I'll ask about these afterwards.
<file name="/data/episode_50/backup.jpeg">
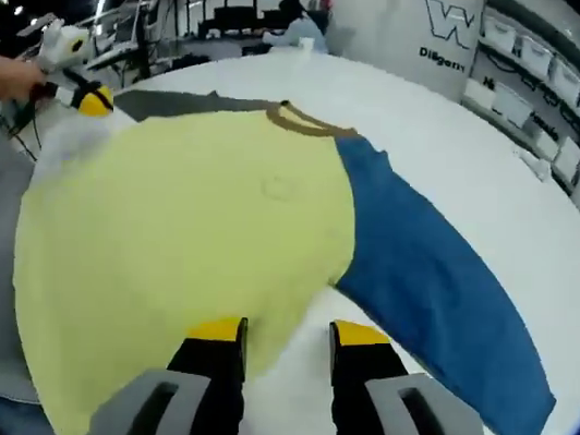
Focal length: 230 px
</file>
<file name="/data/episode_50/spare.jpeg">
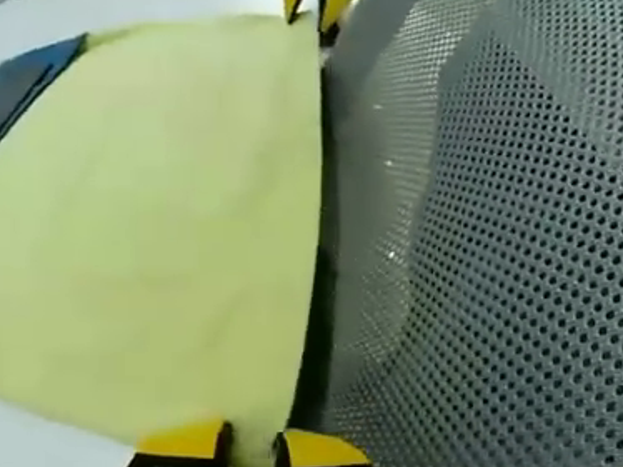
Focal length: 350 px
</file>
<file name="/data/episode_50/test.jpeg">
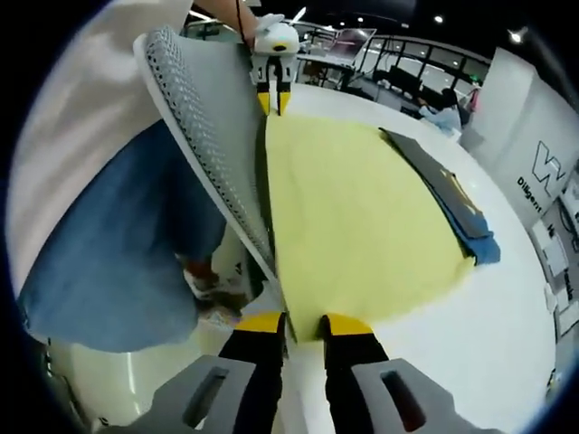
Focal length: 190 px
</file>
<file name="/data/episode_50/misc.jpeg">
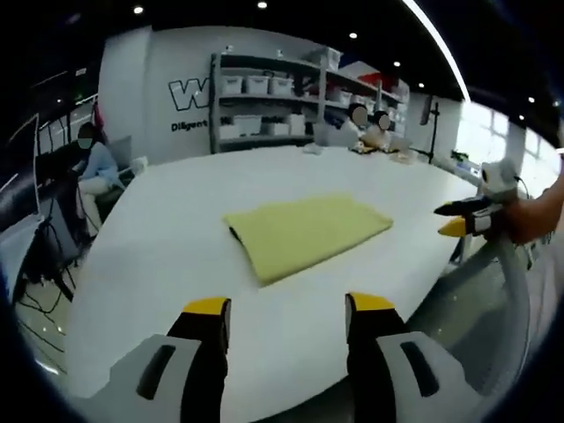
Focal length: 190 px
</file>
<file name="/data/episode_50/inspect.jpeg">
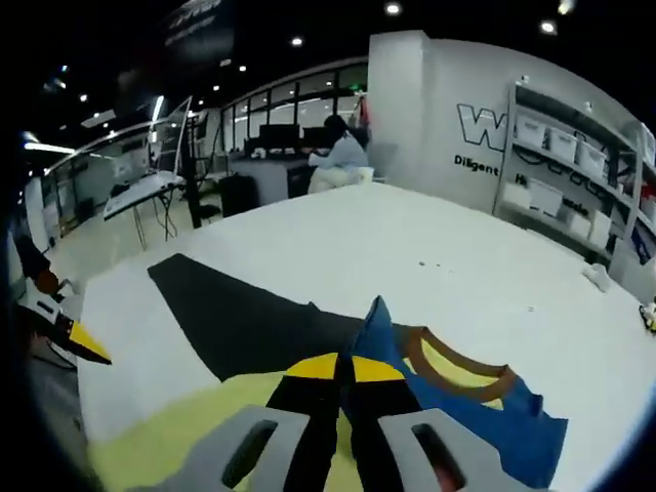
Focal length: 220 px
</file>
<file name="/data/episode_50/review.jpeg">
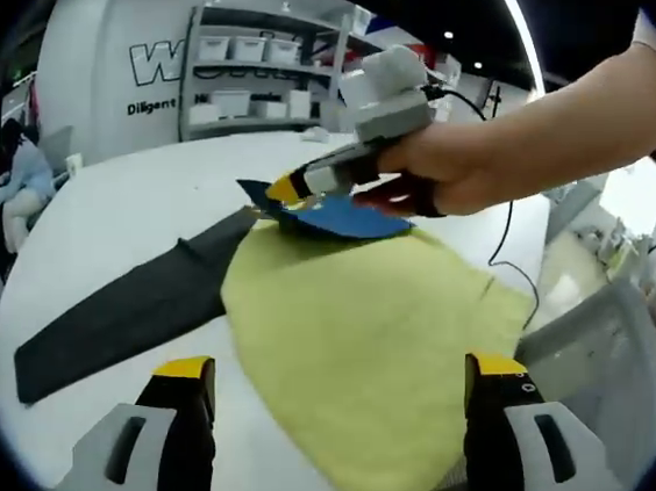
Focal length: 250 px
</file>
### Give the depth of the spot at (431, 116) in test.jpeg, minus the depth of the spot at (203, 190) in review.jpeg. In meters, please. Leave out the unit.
1.065

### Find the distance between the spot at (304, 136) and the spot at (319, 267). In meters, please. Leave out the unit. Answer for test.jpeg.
0.219

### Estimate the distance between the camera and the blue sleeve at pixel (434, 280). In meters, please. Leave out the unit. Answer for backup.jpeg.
0.147

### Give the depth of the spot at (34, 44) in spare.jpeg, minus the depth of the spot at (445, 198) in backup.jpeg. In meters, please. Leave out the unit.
0.118

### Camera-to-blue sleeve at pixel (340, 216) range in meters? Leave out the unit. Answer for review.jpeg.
0.420

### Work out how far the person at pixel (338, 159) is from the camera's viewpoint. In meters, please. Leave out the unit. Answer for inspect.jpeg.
1.913

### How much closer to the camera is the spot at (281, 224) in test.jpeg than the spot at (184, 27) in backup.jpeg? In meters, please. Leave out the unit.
3.690

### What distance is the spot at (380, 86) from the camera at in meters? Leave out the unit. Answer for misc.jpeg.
2.774

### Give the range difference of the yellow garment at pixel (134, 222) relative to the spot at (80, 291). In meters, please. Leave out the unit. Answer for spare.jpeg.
0.024

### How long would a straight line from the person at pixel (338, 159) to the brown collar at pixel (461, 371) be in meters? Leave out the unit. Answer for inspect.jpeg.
2.025

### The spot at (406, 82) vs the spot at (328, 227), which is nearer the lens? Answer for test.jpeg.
spot at (328, 227)

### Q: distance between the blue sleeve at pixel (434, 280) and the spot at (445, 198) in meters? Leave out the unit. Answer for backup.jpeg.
0.120

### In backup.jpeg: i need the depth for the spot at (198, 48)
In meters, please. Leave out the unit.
1.990

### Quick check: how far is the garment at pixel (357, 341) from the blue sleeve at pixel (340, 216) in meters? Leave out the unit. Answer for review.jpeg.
0.243

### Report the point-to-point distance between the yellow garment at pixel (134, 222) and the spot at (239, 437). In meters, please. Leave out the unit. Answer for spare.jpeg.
0.115

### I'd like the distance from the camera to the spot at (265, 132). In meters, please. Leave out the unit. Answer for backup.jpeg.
0.266

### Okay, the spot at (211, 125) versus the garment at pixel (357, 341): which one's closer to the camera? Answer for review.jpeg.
garment at pixel (357, 341)

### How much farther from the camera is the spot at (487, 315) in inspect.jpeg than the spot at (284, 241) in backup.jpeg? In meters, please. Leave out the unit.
0.094

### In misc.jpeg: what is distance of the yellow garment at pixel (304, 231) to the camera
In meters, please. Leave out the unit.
0.399

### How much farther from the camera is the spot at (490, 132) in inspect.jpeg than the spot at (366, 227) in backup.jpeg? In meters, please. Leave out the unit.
1.443

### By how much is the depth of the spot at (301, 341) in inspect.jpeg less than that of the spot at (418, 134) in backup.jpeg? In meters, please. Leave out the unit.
0.109

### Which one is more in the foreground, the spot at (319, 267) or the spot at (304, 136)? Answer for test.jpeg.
spot at (319, 267)

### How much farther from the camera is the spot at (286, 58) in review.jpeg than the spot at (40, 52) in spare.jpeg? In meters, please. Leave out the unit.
1.496

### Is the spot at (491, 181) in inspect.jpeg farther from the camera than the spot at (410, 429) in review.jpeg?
Yep

